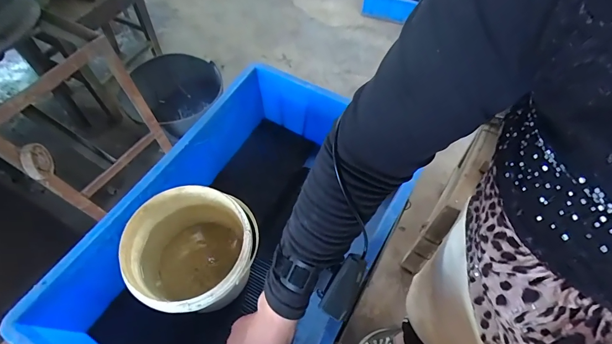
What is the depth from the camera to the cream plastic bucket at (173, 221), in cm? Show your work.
Edge pixels: (118, 247), (257, 247)
True span parallel to the image plane ≈ 19.9 cm
Span in the image = 257 − 118 = 139 px
Focal length ≈ 330 px
Depth = focal length × true span / span in the image = 330 × 19.9 / 139 = 47.2 cm
